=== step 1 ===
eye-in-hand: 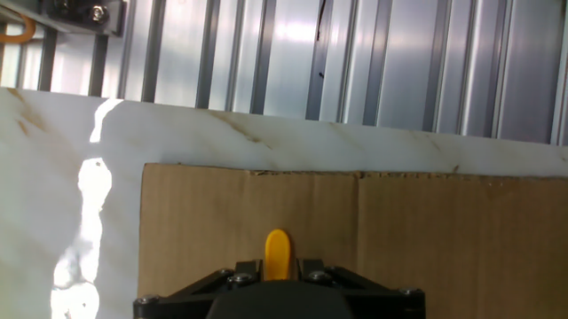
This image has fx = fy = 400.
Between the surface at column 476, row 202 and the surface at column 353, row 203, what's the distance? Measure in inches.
3.1
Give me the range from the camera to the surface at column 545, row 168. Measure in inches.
10.4
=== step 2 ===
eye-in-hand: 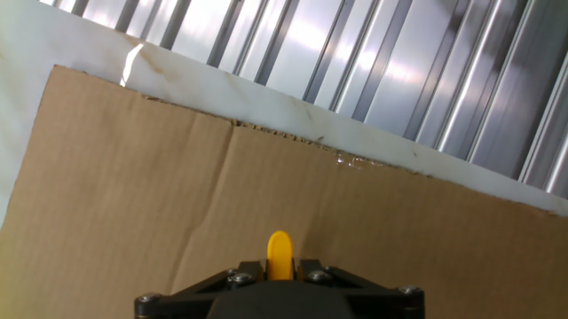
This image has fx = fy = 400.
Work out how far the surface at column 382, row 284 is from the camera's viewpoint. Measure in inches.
11.2
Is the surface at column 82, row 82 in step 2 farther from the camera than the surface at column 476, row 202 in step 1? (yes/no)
yes
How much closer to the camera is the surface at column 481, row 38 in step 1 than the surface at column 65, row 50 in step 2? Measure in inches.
1.8
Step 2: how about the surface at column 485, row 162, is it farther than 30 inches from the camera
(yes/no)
no
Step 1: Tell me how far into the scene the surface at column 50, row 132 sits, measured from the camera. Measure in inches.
11.6
